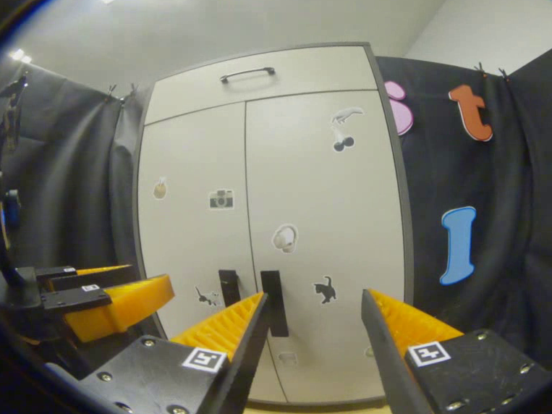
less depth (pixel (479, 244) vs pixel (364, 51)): pixel (364, 51)
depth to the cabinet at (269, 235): 35.3 cm
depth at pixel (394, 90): 60.7 cm
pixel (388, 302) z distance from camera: 12.0 cm
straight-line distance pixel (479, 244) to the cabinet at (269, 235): 73.5 cm
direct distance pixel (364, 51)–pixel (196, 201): 47.9 cm
